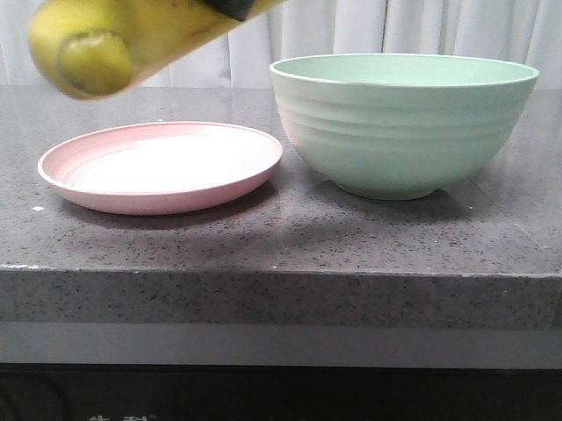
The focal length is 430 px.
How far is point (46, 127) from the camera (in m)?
0.87
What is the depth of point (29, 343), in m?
0.30
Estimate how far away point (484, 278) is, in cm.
24.9
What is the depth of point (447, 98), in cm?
25.5
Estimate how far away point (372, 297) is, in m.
0.26
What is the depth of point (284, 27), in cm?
79.5
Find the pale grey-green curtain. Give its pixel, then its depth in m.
(528, 32), 0.815 m
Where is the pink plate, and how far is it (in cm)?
(103, 169), 40.0 cm
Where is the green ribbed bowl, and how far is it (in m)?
(379, 125), 0.267 m
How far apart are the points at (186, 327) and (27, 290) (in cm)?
9.9
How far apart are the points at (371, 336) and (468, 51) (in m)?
0.69
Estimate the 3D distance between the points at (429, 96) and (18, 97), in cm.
87.6
